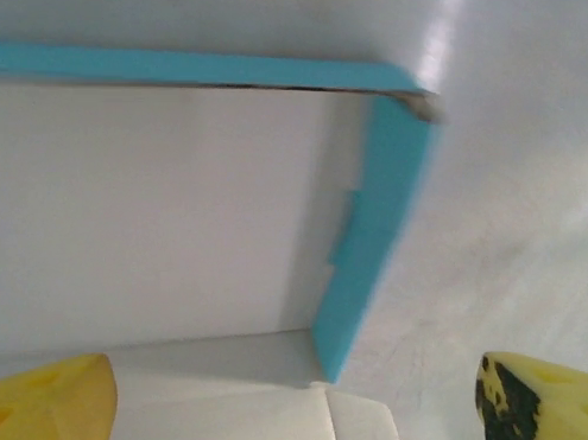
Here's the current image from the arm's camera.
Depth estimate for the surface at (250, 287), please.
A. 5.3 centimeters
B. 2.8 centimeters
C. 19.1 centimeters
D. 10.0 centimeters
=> C
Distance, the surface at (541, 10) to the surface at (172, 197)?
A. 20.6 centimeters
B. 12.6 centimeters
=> B
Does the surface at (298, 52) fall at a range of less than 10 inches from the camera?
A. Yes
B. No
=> A
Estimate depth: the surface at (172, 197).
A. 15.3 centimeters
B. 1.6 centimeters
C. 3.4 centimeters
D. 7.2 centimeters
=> A
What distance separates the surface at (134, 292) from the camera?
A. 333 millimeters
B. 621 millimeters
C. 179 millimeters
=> C
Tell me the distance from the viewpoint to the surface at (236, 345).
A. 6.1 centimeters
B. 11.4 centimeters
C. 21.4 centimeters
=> C
